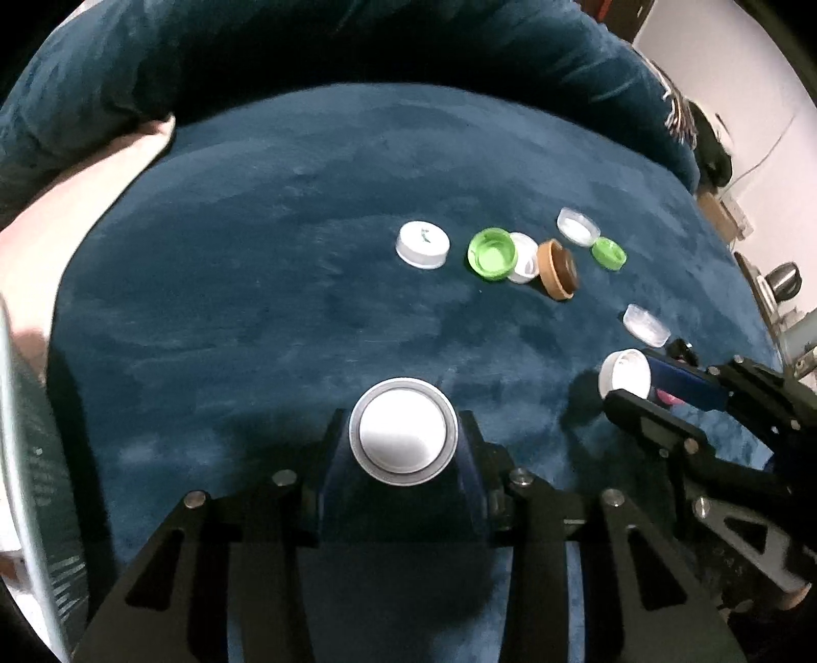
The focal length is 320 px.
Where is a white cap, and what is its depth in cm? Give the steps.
Pixel: (424, 245)
Opposite edges: (398, 237), (447, 252)
Span in pixels = √((447 − 398)² + (252 − 237)²) = 51 px
Actual span ≈ 2.9 cm
Depth = focal length × actual span ÷ span in pixels = 320 × 2.9 ÷ 51 = 18.2 cm
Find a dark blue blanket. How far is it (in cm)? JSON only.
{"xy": [242, 296], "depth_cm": 15.2}
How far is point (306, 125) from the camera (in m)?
0.263
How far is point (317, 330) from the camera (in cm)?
15.1
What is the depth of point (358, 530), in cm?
11.6
